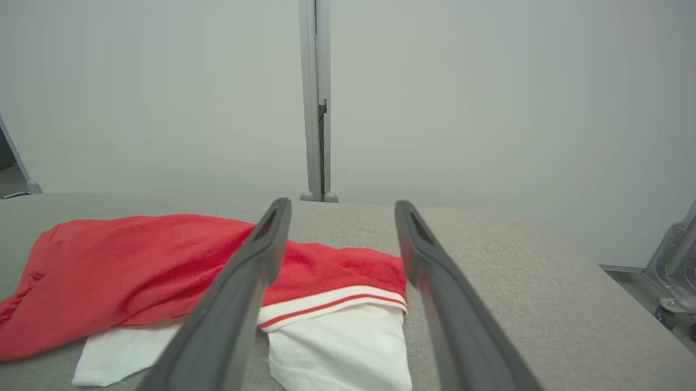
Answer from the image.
* **the spot at pixel [165, 250] depth value:** 27 cm
* **depth at the spot at pixel [151, 187]:** 81 cm
* **the spot at pixel [616, 32] depth value:** 53 cm
* **the spot at pixel [428, 111] depth (from camera):** 64 cm
* **camera proximity the spot at pixel [643, 175] vs the spot at pixel [366, 235]:** the spot at pixel [366, 235]
* **estimated 3D distance, the spot at pixel [643, 175] to the spot at pixel [366, 235]:** 80 cm
* **real distance the spot at pixel [165, 250] to the spot at pixel [428, 111]:** 59 cm
* **the spot at pixel [70, 181] depth estimate:** 83 cm
